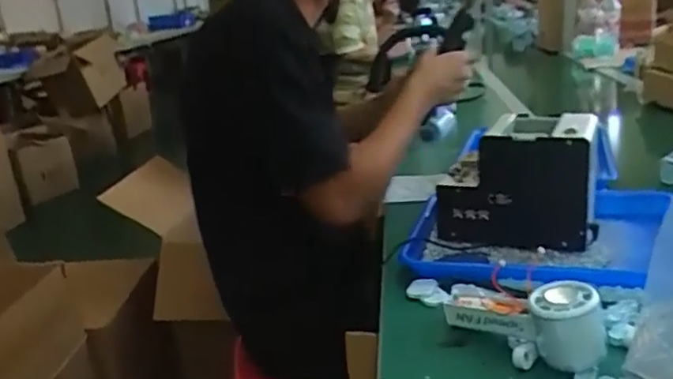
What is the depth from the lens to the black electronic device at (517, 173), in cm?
79.5
